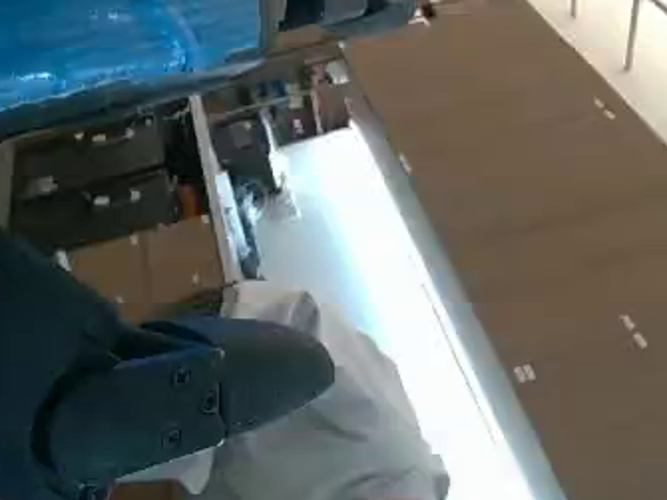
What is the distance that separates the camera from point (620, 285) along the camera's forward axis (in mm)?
2345

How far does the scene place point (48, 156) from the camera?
132.58 inches

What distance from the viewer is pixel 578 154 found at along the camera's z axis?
278.7 cm

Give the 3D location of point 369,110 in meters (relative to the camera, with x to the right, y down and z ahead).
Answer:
(0.147, -0.584, 3.281)

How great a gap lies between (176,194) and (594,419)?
177.7cm

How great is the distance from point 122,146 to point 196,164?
0.385 meters

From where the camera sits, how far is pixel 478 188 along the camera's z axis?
2763mm

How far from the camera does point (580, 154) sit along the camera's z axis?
278.5cm

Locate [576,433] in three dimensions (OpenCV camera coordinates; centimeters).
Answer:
(62.0, 46.9, 203.9)

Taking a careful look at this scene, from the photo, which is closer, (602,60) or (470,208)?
(470,208)

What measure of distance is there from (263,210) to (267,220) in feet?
0.195

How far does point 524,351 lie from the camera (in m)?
2.248

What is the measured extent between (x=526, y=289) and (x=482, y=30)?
1.542 meters

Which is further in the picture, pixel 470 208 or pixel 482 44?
pixel 482 44

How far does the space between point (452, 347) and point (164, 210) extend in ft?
4.063

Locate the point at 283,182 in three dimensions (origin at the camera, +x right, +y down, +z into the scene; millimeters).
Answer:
(-222, -300, 3448)

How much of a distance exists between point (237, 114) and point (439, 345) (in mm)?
1673

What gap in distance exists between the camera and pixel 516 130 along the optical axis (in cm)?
295.0

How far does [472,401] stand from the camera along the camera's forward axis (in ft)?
7.981

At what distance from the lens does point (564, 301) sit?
2342 millimetres
